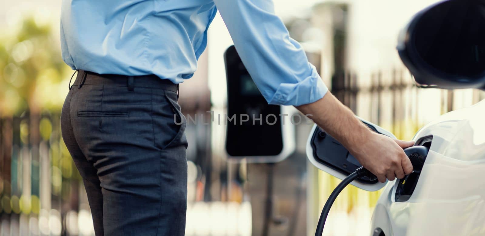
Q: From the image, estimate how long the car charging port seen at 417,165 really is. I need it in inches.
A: 7.1
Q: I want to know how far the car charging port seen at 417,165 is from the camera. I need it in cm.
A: 184.7
